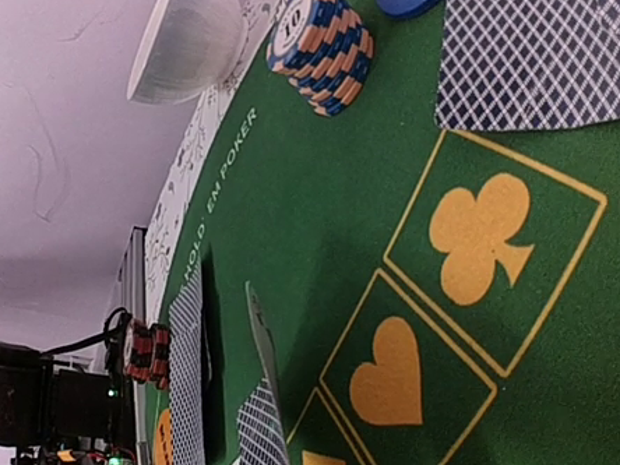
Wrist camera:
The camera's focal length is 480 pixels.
The point at (467, 221) lies at roughly 112 millimetres from the camera.
Between the point at (559, 352) and the point at (249, 386), the greater distance from the camera belongs to the point at (249, 386).
The distance of the point at (204, 53) from the point at (467, 221) is about 238 millimetres.
Depth-wise, of the point at (210, 390) and the point at (158, 60), the nearer is the point at (210, 390).
The vector from the point at (559, 352) to the point at (253, 180) has a length of 179 millimetres.
Looking at the point at (253, 180) and the point at (204, 53), the one further back is the point at (204, 53).
